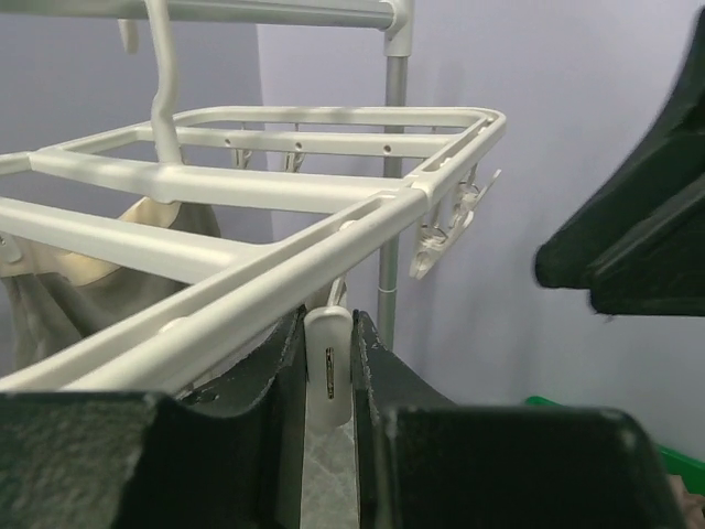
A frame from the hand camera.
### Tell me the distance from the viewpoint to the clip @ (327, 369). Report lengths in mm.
Around 130 mm.

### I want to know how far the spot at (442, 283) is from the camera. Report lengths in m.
Around 0.644 m.

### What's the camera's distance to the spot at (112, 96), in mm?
Around 484 mm.

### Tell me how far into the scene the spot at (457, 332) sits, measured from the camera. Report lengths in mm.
Around 664 mm.

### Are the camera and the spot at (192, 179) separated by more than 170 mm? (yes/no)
Yes.

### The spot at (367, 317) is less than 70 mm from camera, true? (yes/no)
No.

